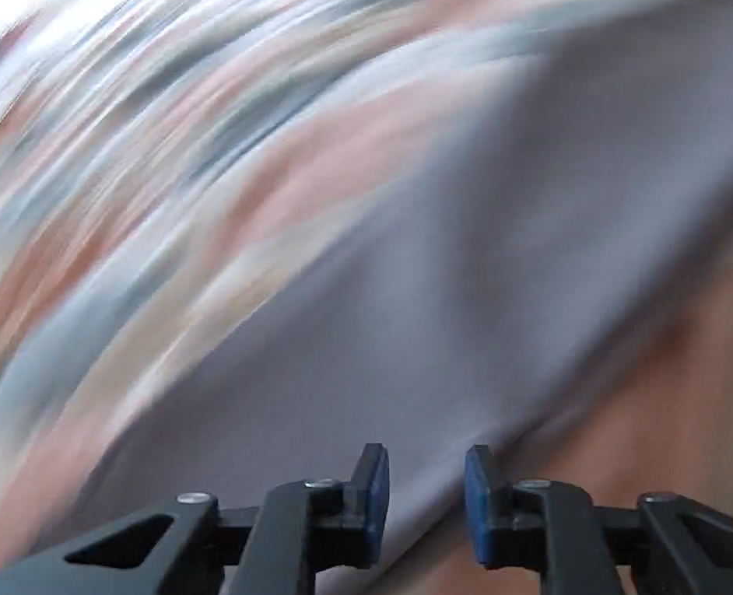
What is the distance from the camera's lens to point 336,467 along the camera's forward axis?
0.23m

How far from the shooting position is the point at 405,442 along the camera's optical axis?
0.22m

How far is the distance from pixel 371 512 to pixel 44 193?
59.5cm

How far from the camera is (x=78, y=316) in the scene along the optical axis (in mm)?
372

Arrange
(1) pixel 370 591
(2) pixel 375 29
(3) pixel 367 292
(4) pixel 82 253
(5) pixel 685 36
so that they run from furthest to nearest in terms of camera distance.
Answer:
1. (2) pixel 375 29
2. (4) pixel 82 253
3. (5) pixel 685 36
4. (3) pixel 367 292
5. (1) pixel 370 591

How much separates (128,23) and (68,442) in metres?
0.95

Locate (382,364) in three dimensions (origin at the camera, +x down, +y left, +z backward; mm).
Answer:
(29, -7, -255)

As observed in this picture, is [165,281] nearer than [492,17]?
Yes

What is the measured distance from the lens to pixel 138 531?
0.08 metres

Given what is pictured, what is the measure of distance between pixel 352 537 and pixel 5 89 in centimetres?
130.6

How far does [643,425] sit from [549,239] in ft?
0.34

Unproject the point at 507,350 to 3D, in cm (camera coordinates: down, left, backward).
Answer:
(2.2, -5.8, -23.5)

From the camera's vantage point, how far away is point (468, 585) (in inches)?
7.42

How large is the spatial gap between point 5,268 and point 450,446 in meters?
0.47

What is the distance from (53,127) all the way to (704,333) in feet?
2.71

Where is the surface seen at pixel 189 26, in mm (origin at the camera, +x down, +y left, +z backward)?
(-410, 276, -792)

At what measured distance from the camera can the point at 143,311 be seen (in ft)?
1.16

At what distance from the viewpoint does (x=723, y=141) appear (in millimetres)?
275

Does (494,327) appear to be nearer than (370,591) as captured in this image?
No

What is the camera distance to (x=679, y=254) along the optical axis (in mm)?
234

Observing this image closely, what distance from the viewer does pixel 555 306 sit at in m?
0.24

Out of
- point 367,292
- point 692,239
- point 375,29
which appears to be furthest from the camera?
point 375,29

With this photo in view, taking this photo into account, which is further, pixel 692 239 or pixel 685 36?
pixel 685 36
